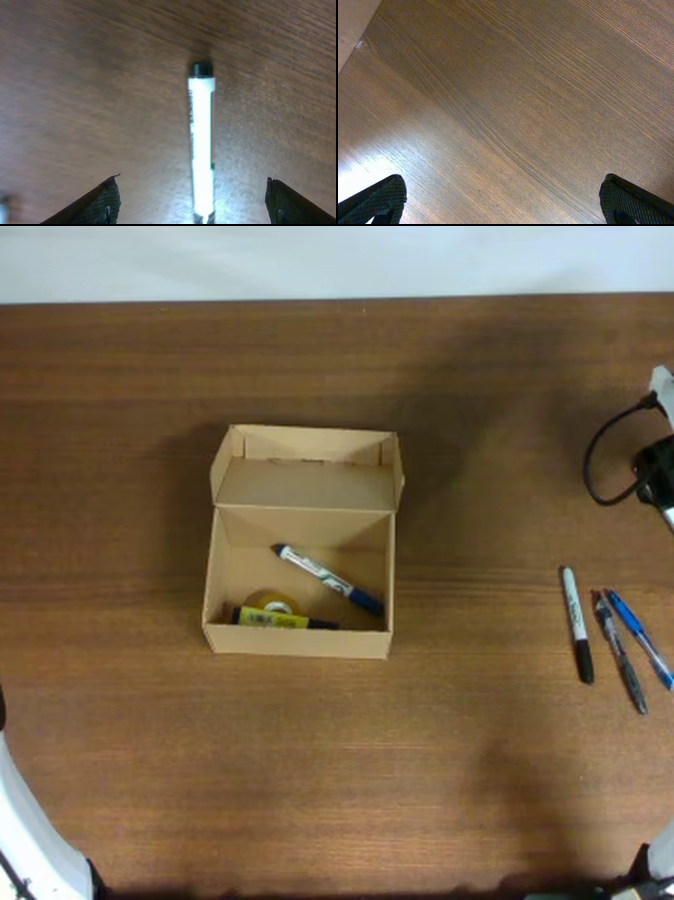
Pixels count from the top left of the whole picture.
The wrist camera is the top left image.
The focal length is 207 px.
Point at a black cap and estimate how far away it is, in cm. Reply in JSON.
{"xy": [201, 70], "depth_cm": 11.9}
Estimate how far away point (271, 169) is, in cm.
14.9
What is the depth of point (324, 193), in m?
0.156
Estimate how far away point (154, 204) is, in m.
0.153
